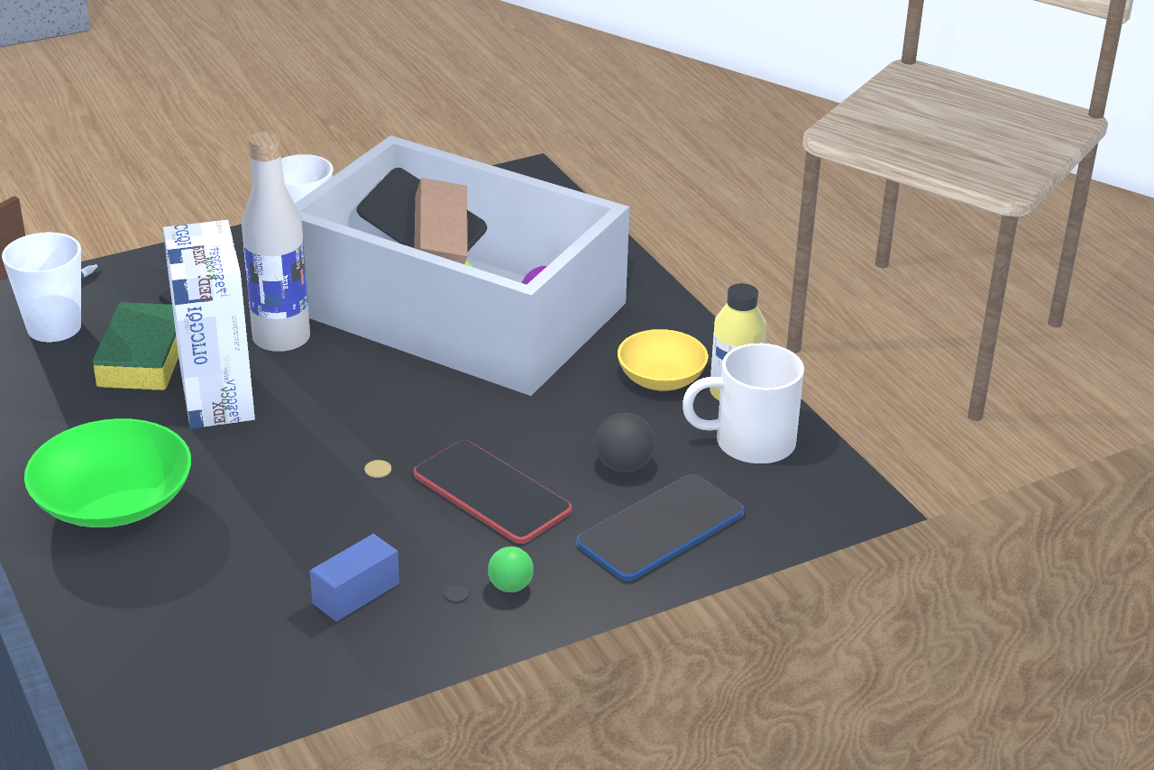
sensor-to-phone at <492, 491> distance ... 5.8 feet
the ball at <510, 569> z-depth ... 5.4 feet
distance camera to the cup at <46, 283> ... 6.3 feet
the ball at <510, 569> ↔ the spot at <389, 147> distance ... 2.0 feet
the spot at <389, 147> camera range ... 6.8 feet
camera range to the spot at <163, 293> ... 6.7 feet
